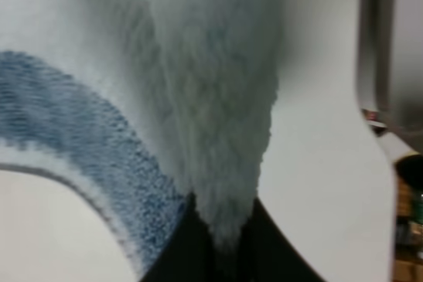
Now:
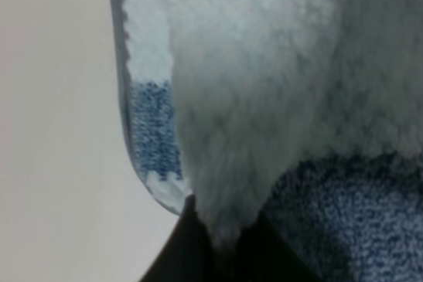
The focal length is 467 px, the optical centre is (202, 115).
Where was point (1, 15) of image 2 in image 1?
out of view
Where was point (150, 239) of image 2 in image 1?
out of view
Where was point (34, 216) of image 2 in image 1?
out of view
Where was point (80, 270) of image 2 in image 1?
out of view
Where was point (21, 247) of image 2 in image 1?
out of view
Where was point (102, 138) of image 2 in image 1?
out of view
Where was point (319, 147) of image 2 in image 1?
out of view
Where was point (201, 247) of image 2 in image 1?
on the gripper
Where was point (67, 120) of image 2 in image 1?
out of view
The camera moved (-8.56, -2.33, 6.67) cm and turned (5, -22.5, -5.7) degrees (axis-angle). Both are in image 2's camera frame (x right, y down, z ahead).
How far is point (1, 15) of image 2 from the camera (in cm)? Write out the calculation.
Same point in image 1: out of view, so can't triangulate
Depth ~ 23.8 cm
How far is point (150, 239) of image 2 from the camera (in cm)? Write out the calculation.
Same point in image 1: out of view, so can't triangulate
Depth ~ 23.7 cm
